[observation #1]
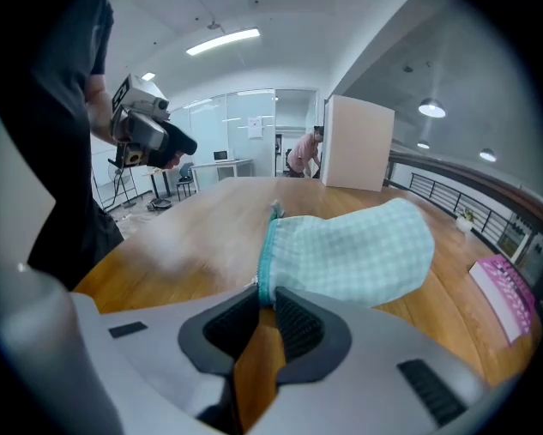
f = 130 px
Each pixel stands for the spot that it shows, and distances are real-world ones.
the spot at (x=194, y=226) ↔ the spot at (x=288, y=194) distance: 255mm
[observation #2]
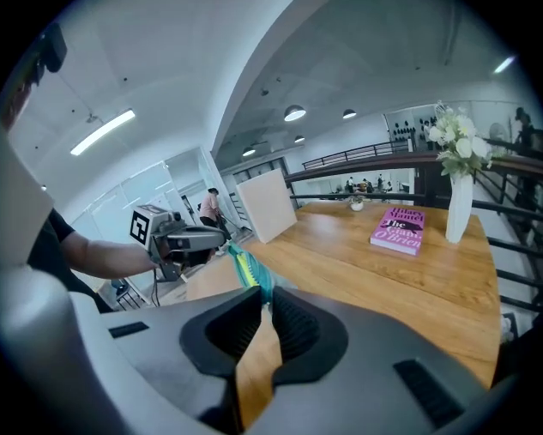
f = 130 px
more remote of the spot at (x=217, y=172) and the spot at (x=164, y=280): the spot at (x=217, y=172)
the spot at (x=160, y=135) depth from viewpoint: 1995mm
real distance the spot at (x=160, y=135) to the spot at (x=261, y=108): 2603mm
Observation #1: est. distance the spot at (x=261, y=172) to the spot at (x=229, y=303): 3194mm
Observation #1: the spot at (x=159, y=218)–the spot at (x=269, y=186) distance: 343mm
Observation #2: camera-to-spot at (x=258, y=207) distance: 608mm
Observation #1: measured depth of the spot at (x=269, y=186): 445mm
